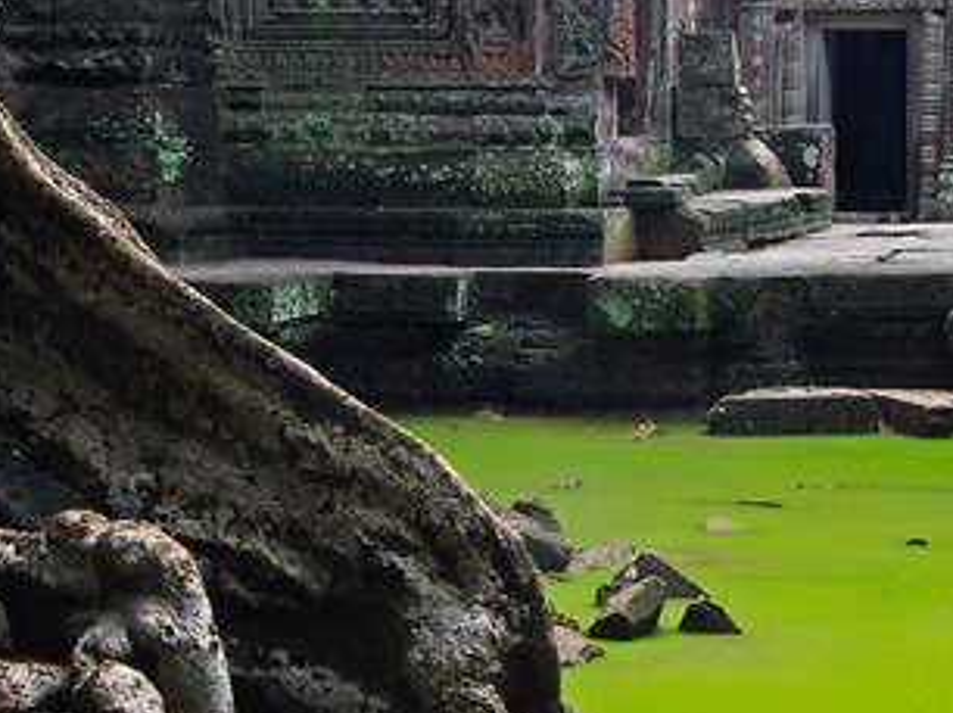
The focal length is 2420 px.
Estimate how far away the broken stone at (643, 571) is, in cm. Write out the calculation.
Opposite edges: (594, 601), (707, 594)
Physical size ≈ 23.3 cm
Apparent size = √((707 - 594)² + (601 - 594)²) = 113 px
Distance = focal length · physical size / apparent size = 2420 · 23.3 / 113 = 499.0 cm
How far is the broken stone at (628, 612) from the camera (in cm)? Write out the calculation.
Opposite edges: (588, 632), (667, 593)
Physical size ≈ 17.1 cm
Apparent size = √((667 - 588)² + (632 - 593)²) = 88 px
Distance = focal length · physical size / apparent size = 2420 · 17.1 / 88 = 470.2 cm
